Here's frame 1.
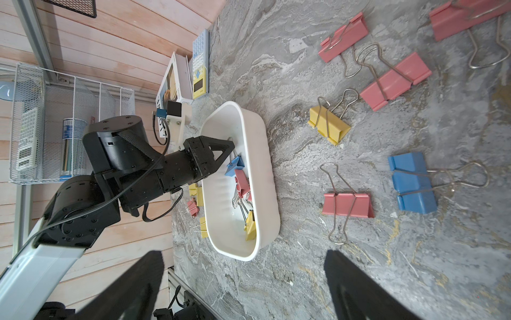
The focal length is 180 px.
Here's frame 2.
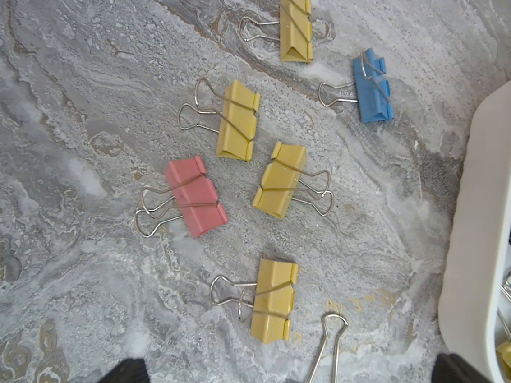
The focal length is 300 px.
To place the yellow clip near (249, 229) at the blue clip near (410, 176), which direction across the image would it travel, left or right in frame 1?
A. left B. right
B

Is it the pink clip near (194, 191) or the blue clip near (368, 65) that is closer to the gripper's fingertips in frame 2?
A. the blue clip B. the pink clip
B

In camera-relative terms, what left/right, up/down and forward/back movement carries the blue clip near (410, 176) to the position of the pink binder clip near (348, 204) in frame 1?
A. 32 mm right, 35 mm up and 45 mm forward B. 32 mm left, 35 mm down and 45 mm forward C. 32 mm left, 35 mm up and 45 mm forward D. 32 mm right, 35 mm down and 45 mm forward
B

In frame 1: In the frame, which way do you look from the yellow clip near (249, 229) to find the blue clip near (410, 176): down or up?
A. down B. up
B

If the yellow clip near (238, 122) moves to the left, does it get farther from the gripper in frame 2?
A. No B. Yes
B

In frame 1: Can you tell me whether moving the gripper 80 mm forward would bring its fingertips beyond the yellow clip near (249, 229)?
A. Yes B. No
B

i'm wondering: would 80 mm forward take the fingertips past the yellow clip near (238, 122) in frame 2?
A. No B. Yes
A

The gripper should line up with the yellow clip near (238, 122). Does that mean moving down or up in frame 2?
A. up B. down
A

